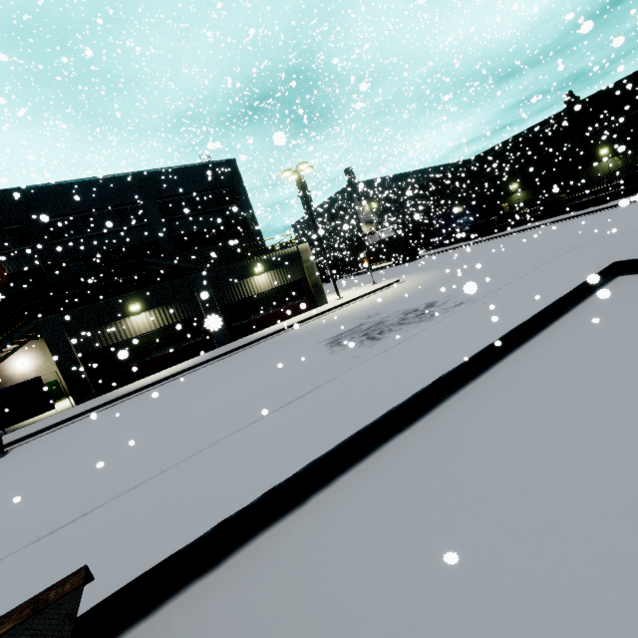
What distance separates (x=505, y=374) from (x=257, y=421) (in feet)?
16.9

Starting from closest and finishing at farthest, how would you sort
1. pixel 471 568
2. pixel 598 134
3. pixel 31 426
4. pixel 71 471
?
pixel 471 568, pixel 71 471, pixel 31 426, pixel 598 134

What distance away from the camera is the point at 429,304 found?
1361 cm

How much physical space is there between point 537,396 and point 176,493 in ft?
19.9

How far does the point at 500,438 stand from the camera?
4.55 meters

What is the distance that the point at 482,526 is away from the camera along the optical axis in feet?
11.0

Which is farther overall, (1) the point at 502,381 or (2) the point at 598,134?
(2) the point at 598,134

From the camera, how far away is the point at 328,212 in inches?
2479

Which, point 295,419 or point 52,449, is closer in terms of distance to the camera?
point 295,419

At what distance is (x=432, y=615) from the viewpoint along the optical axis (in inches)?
107

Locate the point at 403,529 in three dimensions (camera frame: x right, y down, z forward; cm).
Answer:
(96, 241, 364)

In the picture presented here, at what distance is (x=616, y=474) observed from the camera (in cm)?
343

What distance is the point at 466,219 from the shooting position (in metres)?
51.0

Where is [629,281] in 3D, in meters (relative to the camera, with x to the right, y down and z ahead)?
(8.68, -1.05, 8.92)

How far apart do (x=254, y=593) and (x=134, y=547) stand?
1832mm

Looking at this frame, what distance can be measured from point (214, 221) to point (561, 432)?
29.7 metres

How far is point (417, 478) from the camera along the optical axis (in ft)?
14.3

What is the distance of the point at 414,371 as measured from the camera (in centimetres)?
666

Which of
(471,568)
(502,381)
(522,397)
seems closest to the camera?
(471,568)

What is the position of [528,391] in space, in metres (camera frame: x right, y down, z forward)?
(3.58, 1.23, 5.44)

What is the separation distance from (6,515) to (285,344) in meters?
10.6

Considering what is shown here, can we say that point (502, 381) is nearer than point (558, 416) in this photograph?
No

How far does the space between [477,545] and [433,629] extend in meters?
0.89
